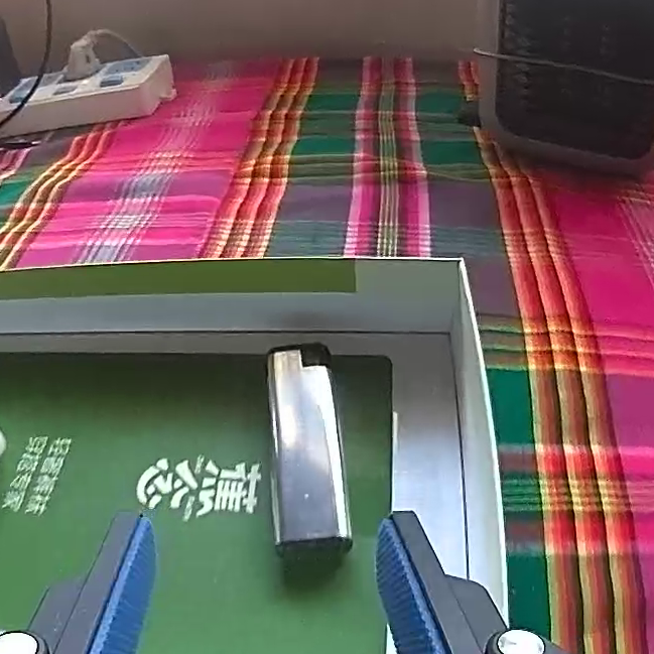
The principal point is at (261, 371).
Locate the small heater in 3D relative to the camera. Output x, y, z in centimetres, where the axes are x right, y down, z forward.
[16.9, -16.7, 26.4]
Locate the lighter in 3D relative to the camera. Output x, y, z in centimetres, where the axes are x right, y down, z forward.
[1.5, 2.4, 18.7]
